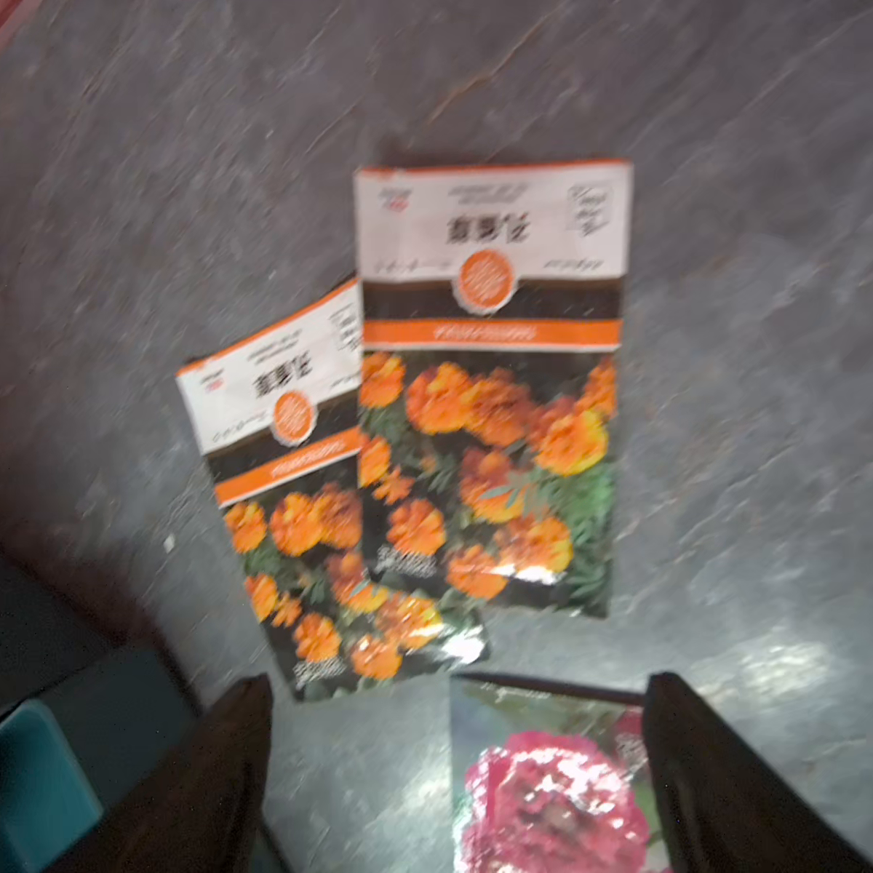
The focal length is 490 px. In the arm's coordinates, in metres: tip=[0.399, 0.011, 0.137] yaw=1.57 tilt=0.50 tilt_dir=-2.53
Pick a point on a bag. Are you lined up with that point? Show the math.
Bag: at (489, 249)
Where the gripper would land: (537, 539)
Error right in the picture ≈ -0.021 m
Error up in the picture ≈ 0.114 m
Picture right, in the arm's axes = (cos(yaw), sin(yaw)) = (cos(1.57), sin(1.57)) = (0.001, 1.000)
Picture up, in the arm's axes = (-sin(yaw), cos(yaw)) = (-1.000, 0.001)
Move = error right * picture right + error up * picture up = -0.021 * (0.001, 1.000) + 0.114 * (-1.000, 0.001) = (-0.114, -0.021) m
New position = tip + move = (0.399, 0.011) + (-0.114, -0.021) = (0.285, -0.010) m
Distance to move = sqrt((-0.114)^2 + (-0.021)^2) = 0.116 m
Lined up (within 0.02 m)? 0.116 >= 0.02, so no
